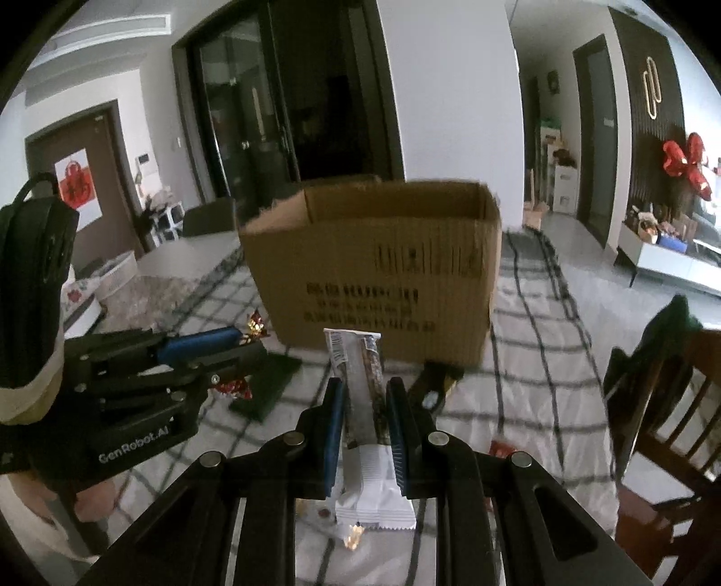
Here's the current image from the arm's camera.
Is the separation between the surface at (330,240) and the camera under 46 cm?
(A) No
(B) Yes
(B)

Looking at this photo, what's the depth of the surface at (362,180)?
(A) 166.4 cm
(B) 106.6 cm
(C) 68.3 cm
(C)

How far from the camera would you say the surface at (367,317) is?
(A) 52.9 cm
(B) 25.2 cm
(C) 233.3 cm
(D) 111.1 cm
(B)

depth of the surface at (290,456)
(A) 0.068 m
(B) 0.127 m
(A)

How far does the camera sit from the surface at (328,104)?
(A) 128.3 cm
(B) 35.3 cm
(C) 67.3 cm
(A)

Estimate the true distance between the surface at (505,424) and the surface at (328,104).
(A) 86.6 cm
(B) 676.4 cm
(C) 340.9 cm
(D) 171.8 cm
(D)

